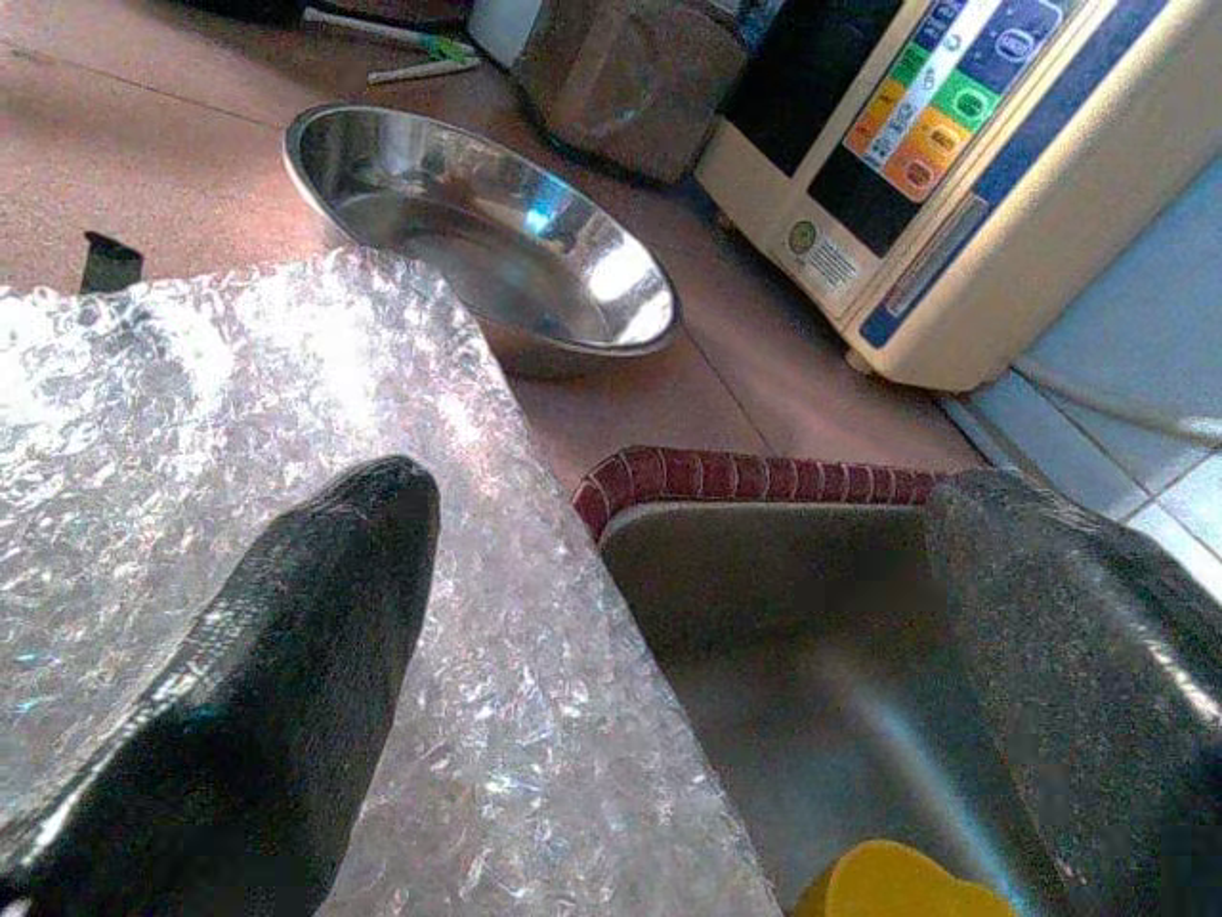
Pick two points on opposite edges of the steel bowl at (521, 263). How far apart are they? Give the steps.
True span: about 15.3 cm
Endpoints: (321, 107), (640, 356)
Apparent span = sqrt((640 - 321)^2 + (356 - 107)^2) = 405 px
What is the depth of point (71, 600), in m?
0.12
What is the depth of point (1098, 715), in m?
0.07
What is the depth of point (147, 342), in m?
0.17
